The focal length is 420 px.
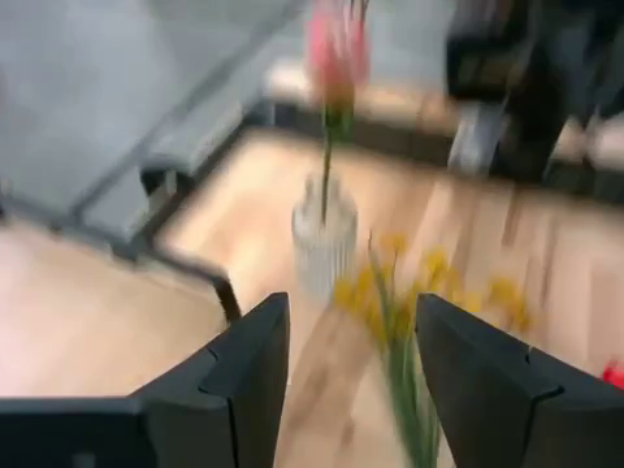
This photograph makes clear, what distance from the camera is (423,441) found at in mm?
355

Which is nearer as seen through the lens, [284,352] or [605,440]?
[605,440]

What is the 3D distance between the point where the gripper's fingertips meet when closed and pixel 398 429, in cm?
30.1

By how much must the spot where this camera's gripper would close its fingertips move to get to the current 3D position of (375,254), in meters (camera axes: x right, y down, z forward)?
(0.062, 0.003, 0.381)

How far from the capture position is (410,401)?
37.8cm

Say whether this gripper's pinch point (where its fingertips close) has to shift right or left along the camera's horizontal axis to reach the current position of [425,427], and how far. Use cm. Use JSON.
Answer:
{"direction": "right", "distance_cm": 8.8}

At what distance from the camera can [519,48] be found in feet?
0.969

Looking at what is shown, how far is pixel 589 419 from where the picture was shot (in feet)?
0.155

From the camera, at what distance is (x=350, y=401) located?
0.382m

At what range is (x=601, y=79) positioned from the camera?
27.5 cm

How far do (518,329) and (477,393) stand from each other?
1.294 feet

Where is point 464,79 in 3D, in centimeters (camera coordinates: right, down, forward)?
(11.5, -11.6, 31.5)

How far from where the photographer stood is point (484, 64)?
308 millimetres

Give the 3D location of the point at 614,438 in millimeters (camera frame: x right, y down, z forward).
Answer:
(32, 22, 44)

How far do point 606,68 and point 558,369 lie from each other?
0.291 meters

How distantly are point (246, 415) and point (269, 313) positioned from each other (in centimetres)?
2.9

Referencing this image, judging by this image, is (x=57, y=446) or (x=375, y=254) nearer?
(x=57, y=446)

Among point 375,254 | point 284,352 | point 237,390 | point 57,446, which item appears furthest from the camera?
point 375,254

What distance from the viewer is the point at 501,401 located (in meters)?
0.065

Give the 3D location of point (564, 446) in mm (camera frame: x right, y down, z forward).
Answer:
(32, 27, 52)

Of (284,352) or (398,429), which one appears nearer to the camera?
(284,352)

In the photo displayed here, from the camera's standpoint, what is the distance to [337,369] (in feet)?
1.323

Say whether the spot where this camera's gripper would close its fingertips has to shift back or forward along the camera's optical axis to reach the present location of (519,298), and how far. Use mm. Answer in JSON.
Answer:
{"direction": "forward", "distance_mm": 334}

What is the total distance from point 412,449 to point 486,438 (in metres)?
0.322

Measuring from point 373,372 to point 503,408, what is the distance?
13.78 inches

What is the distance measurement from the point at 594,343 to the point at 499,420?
0.424m

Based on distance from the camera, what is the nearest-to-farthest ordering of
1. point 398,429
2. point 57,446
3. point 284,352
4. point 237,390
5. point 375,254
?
point 57,446
point 237,390
point 284,352
point 398,429
point 375,254
